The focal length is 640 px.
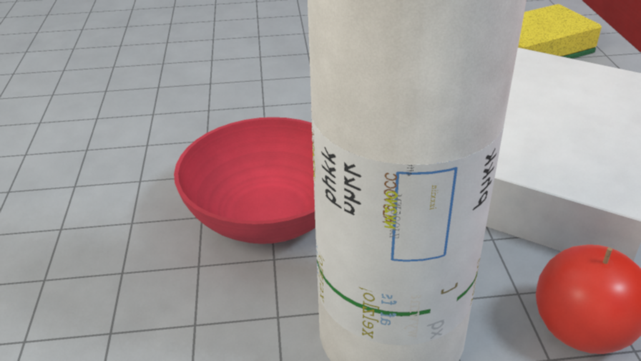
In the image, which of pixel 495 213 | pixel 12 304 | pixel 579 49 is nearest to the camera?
pixel 12 304

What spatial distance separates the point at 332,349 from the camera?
1.188 feet

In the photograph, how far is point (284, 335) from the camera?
0.386 metres

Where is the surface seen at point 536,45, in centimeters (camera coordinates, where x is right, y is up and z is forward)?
(21.2, 13.2, 62.6)

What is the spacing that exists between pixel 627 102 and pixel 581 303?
23.1cm

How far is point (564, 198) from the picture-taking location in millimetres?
413

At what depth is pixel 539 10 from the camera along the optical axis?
0.684m

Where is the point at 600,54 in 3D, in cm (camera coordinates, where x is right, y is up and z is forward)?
(29.3, 13.2, 66.8)

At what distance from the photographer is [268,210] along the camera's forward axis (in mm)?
473

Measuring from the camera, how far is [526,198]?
1.403 feet

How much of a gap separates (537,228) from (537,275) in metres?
0.034

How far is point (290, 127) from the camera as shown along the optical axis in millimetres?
497

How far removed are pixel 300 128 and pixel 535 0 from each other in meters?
0.442

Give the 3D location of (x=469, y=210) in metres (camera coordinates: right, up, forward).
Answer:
(0.067, -0.014, 0.285)

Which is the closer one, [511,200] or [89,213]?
[511,200]

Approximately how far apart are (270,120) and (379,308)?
0.224m

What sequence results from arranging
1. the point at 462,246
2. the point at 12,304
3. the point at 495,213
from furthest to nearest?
the point at 495,213, the point at 12,304, the point at 462,246

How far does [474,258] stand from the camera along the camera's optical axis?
0.315m

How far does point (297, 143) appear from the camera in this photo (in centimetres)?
50.0

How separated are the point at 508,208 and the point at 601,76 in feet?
0.589

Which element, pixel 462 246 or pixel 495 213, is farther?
pixel 495 213

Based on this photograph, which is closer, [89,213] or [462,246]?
[462,246]

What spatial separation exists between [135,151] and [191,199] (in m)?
0.123
